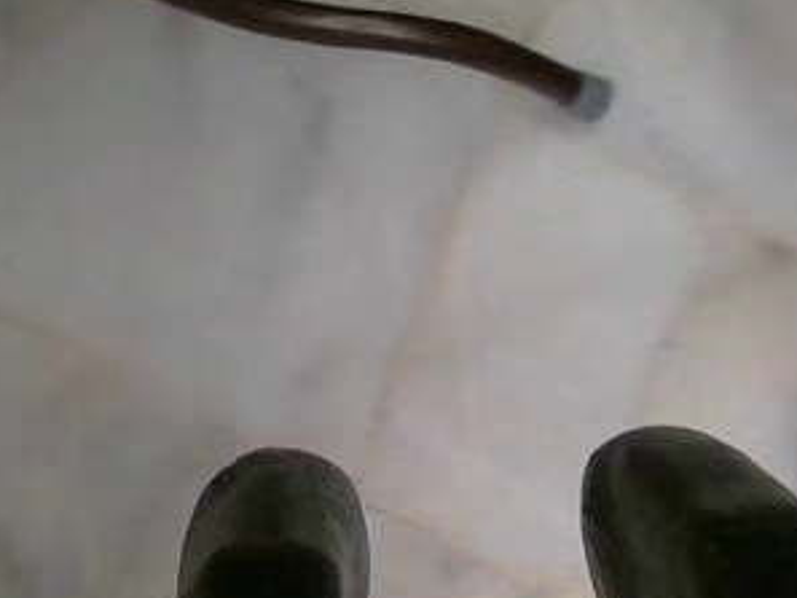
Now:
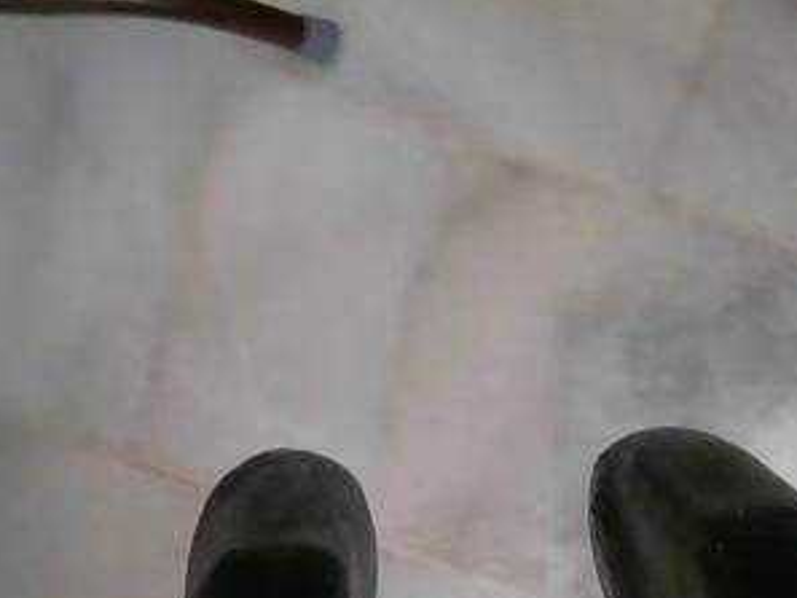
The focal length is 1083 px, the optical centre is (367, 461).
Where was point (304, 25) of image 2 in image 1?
[577, 80]
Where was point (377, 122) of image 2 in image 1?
[636, 184]
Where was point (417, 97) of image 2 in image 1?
[681, 165]
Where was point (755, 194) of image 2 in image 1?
out of view
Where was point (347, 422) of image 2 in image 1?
[570, 483]
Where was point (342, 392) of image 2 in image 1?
[568, 452]
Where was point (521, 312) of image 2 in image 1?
[764, 395]
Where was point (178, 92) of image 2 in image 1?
[438, 131]
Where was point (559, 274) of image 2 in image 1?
out of view
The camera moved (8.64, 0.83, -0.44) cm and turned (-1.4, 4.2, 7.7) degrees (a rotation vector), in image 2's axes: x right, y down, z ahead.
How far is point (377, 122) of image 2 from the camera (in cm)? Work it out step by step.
Match in image 1: (636, 184)
Lens distortion: small
Corrected for the turn = (636, 184) rotated by (1.4, -4.2, -7.7) degrees = (514, 132)
Parallax in x = 514 − 377 = 137 px
Pixels from centre = 514 − 367 = 147 px
Depth = (focal length × move right − pixels from centre × move ahead) / parallax = (1083 × 8.64 − 147 × (-0.44)) / 137 = (9357.12 − (-64.68)) / 137 = 9421.8 / 137 = 68.8 cm
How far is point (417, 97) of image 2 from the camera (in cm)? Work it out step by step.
Match in image 1: (681, 165)
Lens distortion: small
Corrected for the turn = (681, 165) rotated by (1.4, -4.2, -7.7) degrees = (555, 108)
Parallax in x = 555 − 417 = 138 px
Pixels from centre = 555 − 367 = 188 px
Depth = (focal length × move right − pixels from centre × move ahead) / parallax = (1083 × 8.64 − 188 × (-0.44)) / 138 = (9357.12 − (-82.72)) / 138 = 9439.84 / 138 = 68.4 cm
